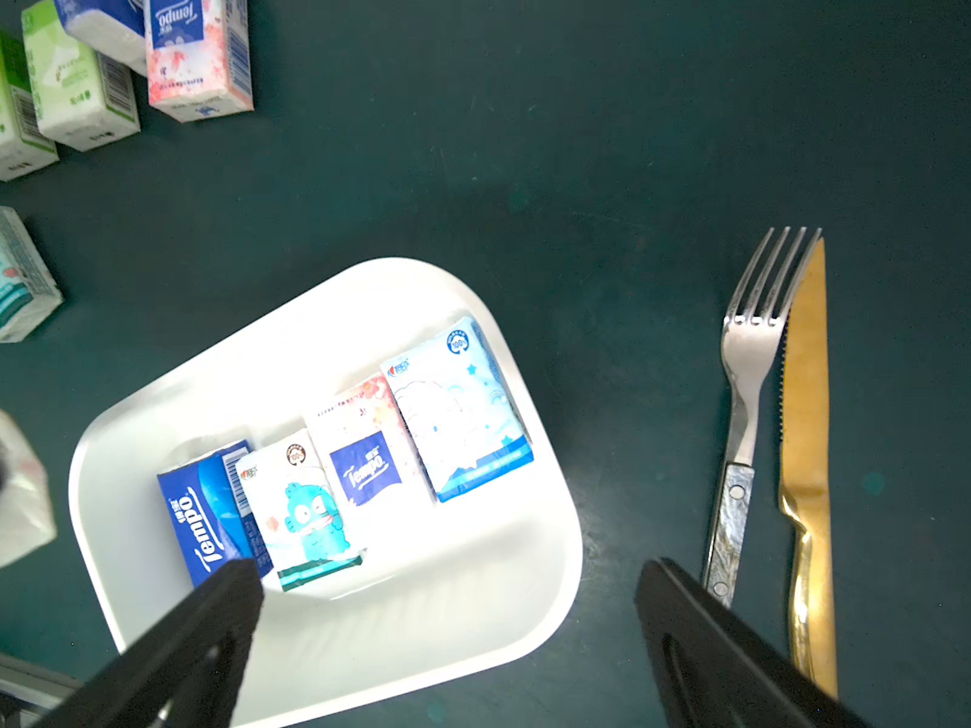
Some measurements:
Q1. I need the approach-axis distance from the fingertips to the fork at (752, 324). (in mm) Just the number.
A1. 124

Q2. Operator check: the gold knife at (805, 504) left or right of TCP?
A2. right

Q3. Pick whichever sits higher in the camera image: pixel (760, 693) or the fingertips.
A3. the fingertips

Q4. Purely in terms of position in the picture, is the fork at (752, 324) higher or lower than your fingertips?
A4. higher

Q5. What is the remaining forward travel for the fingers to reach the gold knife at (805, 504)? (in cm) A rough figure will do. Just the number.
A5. 9

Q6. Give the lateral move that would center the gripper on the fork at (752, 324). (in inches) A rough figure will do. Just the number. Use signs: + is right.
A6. 6

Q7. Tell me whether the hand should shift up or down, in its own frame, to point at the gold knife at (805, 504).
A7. down

